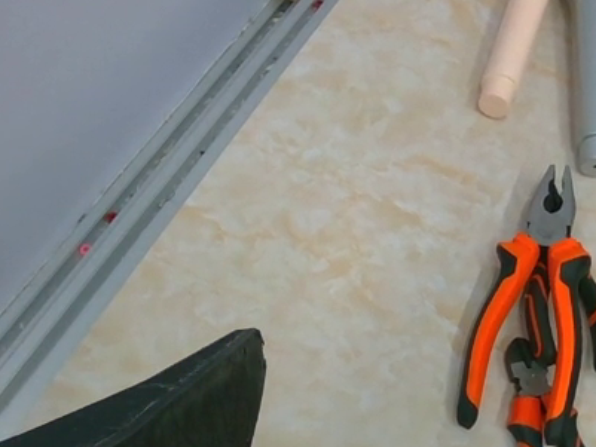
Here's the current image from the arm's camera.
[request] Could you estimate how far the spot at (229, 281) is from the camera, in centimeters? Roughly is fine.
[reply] 42 centimeters
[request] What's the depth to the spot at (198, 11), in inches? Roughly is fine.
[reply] 21 inches
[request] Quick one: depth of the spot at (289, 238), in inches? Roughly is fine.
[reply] 17 inches
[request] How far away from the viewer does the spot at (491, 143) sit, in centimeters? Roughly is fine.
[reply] 48 centimeters
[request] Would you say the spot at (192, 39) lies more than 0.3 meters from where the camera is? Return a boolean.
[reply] True
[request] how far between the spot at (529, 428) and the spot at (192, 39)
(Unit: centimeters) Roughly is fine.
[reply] 39 centimeters
